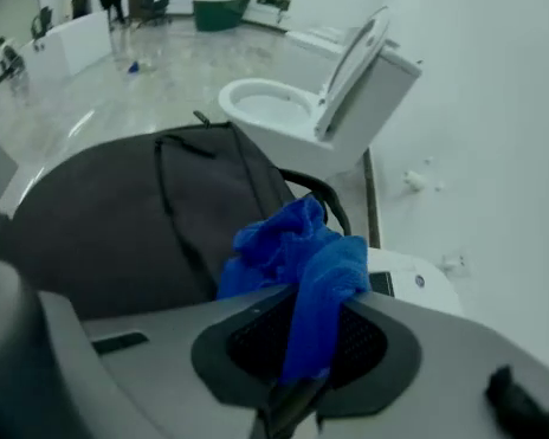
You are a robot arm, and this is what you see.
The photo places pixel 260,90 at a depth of 67.9 cm.
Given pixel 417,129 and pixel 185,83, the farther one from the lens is pixel 185,83.
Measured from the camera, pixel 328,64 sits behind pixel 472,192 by 65.6 cm.
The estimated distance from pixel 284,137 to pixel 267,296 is 54.2 cm.
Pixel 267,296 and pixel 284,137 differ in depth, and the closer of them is pixel 267,296.
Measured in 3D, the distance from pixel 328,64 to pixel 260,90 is 76.4 cm.
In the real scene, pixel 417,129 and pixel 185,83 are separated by 165.1 cm, point to point.
